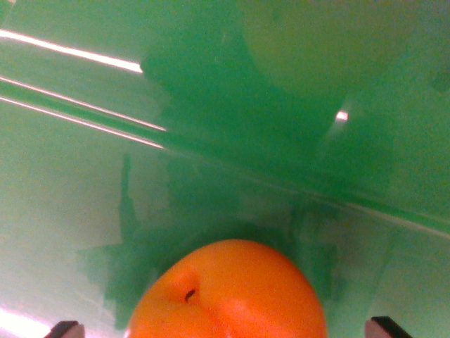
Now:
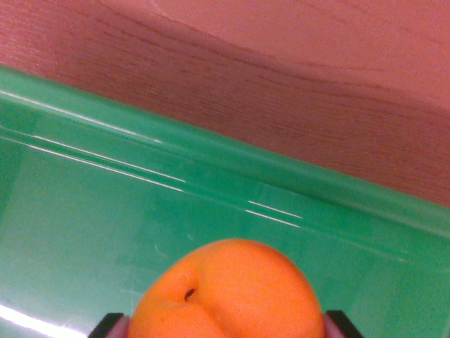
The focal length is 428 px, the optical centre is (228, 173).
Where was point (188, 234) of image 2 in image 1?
[197, 232]
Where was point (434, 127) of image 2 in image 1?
out of view
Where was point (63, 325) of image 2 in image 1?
out of view
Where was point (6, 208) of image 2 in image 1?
out of view
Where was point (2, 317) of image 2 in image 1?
out of view
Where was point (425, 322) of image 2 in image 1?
out of view
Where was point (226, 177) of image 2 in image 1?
[266, 132]
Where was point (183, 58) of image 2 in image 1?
out of view
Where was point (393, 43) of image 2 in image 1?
out of view
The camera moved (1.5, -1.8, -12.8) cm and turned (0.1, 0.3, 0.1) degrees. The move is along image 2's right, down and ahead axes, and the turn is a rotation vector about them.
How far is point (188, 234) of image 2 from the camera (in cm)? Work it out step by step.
In image 1: (197, 232)
Lens distortion: small
Without the rotation = (197, 232) rotated by (-0.1, -0.3, -0.1) degrees = (195, 233)
Parallax in x = 195 - 188 = 7 px, too small to triangulate
Estimated depth ≈ 29.3 cm
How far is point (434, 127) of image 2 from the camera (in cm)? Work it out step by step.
In image 1: out of view, so can't triangulate
Estimated depth ≈ 30.4 cm
